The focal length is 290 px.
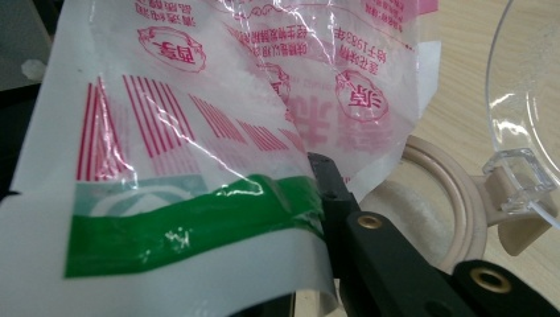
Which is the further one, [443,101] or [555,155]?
[443,101]

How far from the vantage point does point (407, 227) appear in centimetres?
19.7

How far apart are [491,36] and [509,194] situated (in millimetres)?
239

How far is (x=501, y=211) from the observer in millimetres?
106

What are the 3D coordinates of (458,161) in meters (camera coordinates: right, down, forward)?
(0.133, 0.003, 0.211)

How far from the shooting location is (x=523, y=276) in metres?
0.165

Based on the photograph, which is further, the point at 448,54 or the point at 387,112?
the point at 448,54

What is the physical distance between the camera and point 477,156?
20.9cm

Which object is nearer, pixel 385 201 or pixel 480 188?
pixel 480 188

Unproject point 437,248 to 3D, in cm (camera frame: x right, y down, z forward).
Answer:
(10.2, 5.9, 18.4)

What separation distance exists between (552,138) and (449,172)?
172 millimetres

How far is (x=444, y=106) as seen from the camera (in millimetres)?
240

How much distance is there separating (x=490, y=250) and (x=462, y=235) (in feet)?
0.385

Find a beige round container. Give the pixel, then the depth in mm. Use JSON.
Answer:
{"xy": [429, 198], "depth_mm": 203}

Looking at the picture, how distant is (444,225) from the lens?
0.191 meters

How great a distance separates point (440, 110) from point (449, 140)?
0.031 metres

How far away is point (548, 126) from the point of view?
0.678ft

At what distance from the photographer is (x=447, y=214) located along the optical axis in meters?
0.194
